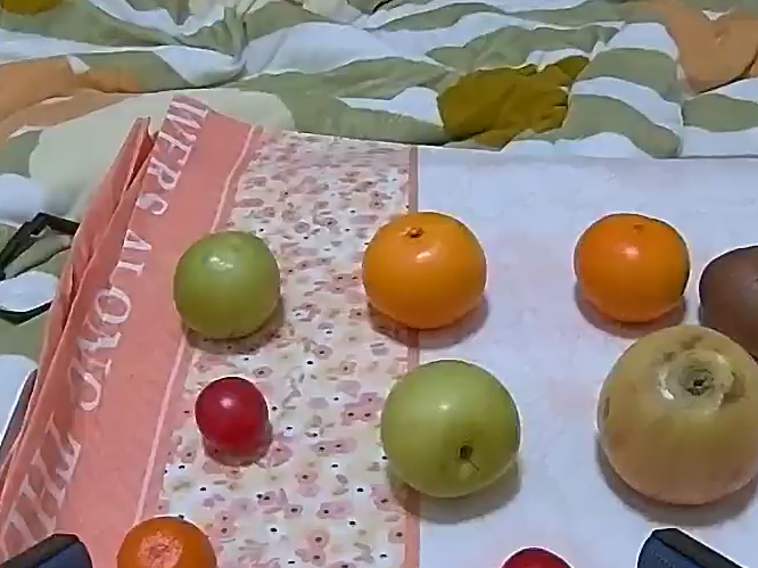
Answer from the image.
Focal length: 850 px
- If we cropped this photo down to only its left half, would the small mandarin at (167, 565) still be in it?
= yes
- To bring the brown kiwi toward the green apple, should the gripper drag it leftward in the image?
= yes
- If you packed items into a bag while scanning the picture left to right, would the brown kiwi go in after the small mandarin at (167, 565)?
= yes
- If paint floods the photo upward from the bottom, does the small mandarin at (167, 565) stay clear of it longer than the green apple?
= no
